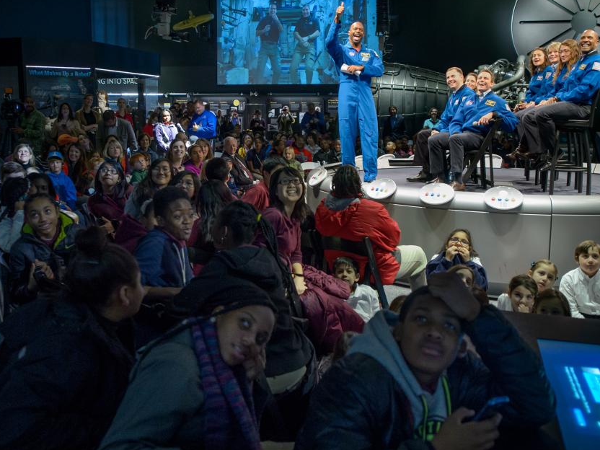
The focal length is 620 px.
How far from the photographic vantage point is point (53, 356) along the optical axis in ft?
4.46

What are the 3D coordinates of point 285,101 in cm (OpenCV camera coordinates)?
(-37, -307, 1538)

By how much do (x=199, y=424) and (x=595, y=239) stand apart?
422 centimetres

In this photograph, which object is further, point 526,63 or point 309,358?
point 526,63

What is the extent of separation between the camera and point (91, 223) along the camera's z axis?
4.30m

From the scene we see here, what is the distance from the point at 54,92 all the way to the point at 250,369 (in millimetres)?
11978

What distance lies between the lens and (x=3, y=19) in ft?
40.4

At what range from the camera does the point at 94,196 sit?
15.2 feet

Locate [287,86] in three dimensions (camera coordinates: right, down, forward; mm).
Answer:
(-318, -3497, 15607)

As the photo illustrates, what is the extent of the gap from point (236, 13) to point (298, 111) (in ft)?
9.75

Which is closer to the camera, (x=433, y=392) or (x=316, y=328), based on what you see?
(x=433, y=392)

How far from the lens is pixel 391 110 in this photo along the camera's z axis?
1175 centimetres

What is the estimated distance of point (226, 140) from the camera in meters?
6.97

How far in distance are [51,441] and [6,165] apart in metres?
4.06

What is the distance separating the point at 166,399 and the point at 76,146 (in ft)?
19.3

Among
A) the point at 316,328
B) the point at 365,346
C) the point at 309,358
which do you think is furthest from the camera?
the point at 316,328

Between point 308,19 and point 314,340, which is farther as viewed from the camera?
point 308,19

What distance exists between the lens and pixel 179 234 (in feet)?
8.79

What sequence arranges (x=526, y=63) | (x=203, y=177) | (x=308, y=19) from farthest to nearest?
(x=308, y=19)
(x=526, y=63)
(x=203, y=177)

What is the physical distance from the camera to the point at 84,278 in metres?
1.52

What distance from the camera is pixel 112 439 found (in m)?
1.19

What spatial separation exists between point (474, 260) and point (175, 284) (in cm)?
235

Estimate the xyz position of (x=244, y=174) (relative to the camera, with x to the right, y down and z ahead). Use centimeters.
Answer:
(-62, -57, 699)
